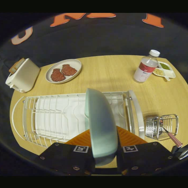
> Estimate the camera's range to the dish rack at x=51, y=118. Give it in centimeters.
31.7 centimeters.
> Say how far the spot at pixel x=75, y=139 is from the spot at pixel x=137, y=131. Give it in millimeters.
245 millimeters.
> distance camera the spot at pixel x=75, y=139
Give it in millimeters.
95 millimeters.
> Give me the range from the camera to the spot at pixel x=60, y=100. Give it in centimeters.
34.4 centimeters.
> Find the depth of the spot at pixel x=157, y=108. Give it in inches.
10.4 inches.
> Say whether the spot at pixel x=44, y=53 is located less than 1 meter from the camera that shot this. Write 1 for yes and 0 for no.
1
